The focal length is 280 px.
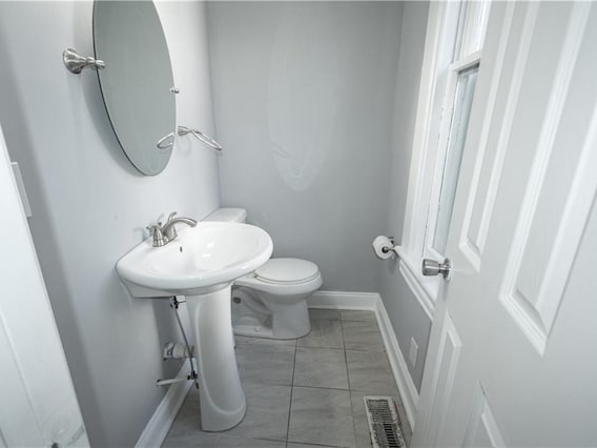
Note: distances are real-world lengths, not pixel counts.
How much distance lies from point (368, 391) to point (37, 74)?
1806 millimetres

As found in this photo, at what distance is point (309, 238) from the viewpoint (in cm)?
207

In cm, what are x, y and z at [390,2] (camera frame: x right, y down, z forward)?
(53, -128, 163)

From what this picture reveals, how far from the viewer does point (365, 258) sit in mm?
2096

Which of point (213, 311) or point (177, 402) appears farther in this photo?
point (177, 402)

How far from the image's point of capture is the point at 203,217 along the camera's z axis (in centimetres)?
165

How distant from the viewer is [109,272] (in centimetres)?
89

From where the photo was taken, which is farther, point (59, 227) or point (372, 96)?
point (372, 96)

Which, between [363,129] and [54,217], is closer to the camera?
[54,217]

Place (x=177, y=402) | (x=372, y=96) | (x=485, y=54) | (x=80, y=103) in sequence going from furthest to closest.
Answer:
(x=372, y=96)
(x=177, y=402)
(x=80, y=103)
(x=485, y=54)

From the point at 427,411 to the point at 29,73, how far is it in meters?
1.38

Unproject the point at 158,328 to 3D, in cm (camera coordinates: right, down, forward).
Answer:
(-61, 46, 119)

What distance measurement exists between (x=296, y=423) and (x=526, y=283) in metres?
1.28

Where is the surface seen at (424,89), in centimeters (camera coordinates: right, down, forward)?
(59, -63, 134)

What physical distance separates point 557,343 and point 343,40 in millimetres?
1836

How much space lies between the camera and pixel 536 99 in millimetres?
432

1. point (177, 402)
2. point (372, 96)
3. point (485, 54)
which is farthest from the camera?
point (372, 96)

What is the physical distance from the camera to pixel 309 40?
66.9 inches

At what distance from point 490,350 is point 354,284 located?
166 centimetres

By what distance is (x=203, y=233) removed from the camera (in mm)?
1261

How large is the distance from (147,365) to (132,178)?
0.76 metres

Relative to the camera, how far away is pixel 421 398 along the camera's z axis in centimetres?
91

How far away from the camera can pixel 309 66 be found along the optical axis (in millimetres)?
1742
